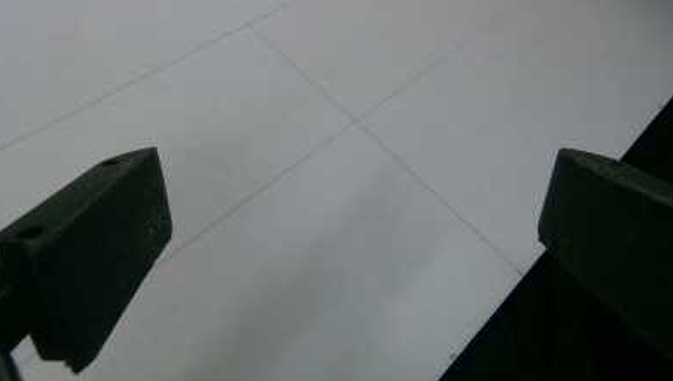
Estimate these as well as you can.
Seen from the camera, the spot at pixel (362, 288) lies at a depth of 15.8 centimetres.
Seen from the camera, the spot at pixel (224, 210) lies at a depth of 16.7 centimetres.
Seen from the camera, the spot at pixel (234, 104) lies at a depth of 19.5 centimetres.
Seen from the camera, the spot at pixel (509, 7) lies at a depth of 25.3 centimetres.
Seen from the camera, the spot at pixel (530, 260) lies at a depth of 17.2 centimetres.
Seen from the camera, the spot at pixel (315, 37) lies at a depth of 22.4 centimetres.
